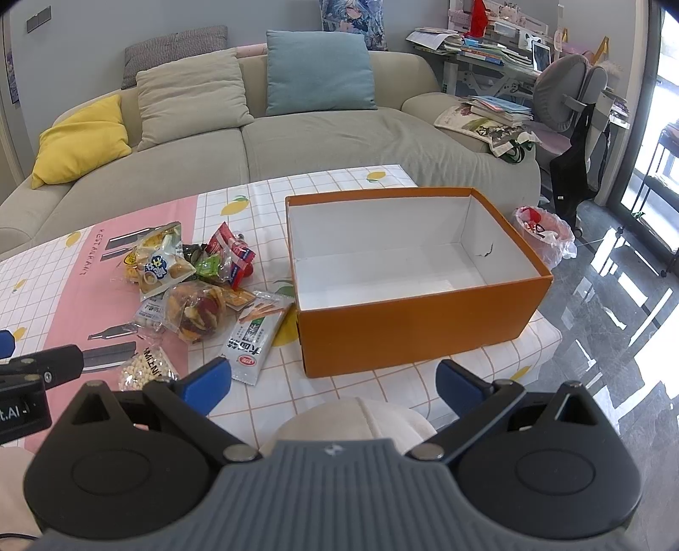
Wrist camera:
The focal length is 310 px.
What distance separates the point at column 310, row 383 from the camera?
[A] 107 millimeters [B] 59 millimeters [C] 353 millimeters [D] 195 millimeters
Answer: [C] 353 millimeters
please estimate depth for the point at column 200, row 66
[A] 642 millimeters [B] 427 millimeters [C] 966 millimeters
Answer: [C] 966 millimeters
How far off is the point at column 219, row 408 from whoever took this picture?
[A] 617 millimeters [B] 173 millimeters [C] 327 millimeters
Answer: [C] 327 millimeters
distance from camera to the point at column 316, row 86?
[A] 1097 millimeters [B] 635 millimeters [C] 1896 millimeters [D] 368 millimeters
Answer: [A] 1097 millimeters
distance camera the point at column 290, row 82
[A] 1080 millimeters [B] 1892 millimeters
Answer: [A] 1080 millimeters
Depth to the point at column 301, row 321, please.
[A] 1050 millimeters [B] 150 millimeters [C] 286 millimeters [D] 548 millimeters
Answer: [C] 286 millimeters
